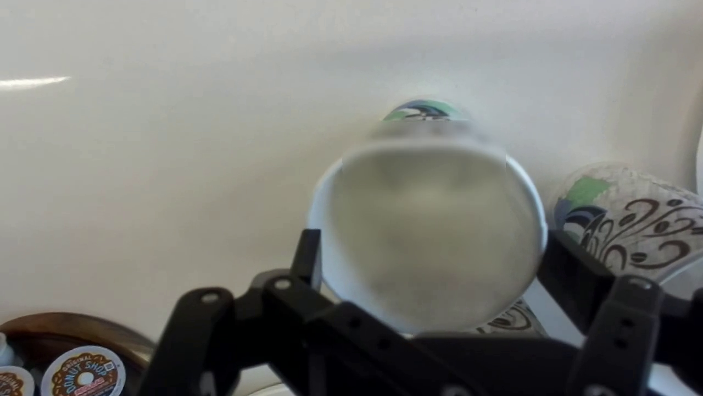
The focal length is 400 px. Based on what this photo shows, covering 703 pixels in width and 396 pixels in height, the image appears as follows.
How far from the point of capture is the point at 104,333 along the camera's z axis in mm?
321

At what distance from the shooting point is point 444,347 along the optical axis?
91 mm

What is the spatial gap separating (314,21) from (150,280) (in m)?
0.229

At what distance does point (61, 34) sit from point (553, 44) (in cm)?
28.3

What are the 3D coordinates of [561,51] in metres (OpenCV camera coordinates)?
(0.115, -0.083, 0.224)

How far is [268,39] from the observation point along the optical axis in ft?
0.759

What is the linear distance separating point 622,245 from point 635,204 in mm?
26

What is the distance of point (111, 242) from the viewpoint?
0.300 metres

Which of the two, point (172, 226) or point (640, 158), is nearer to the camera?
point (640, 158)

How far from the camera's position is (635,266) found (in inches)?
6.69

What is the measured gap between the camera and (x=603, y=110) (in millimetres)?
237

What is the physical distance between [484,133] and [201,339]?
207mm

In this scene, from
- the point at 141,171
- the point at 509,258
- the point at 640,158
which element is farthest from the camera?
the point at 141,171

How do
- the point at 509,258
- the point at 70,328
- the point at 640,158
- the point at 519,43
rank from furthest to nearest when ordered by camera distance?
the point at 70,328 → the point at 640,158 → the point at 519,43 → the point at 509,258

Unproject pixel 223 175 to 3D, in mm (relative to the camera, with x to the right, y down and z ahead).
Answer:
(-87, -16, 270)

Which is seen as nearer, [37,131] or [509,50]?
[509,50]

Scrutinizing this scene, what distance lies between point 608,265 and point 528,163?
0.285ft

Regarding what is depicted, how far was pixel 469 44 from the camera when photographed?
0.226m

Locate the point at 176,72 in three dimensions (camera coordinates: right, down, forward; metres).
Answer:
(-0.107, -0.077, 0.242)

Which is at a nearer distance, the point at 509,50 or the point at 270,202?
the point at 509,50

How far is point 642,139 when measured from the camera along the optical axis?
0.796ft

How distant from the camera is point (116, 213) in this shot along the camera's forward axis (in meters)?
0.288

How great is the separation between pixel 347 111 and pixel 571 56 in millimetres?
130
